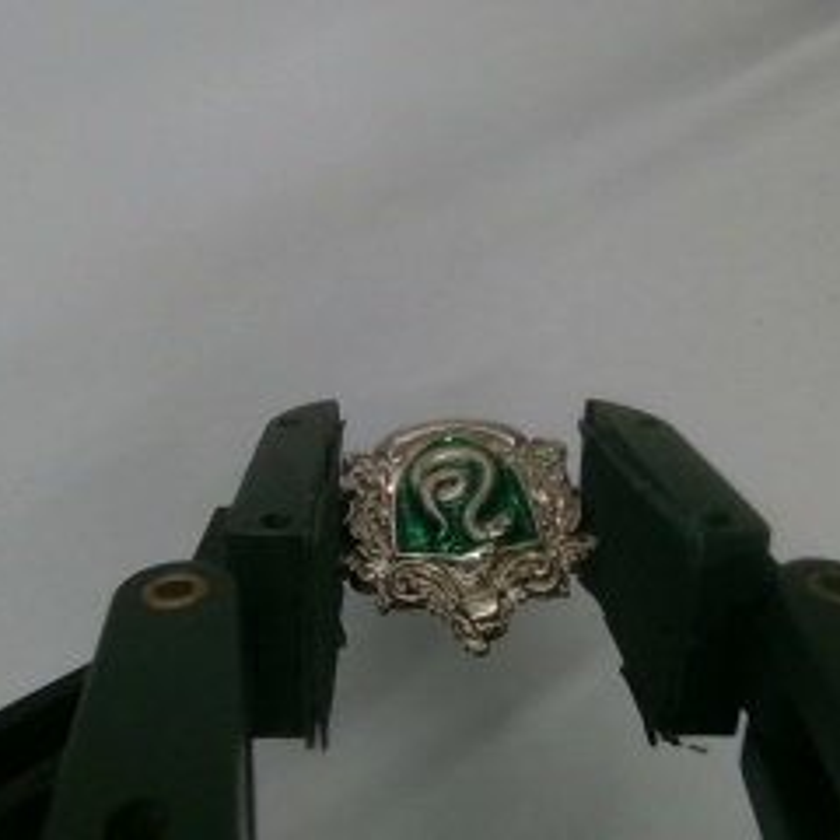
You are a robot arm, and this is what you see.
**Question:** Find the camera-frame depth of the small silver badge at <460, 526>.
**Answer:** It's 8.6cm away.

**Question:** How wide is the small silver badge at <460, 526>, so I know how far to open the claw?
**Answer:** Around 2.8cm across.

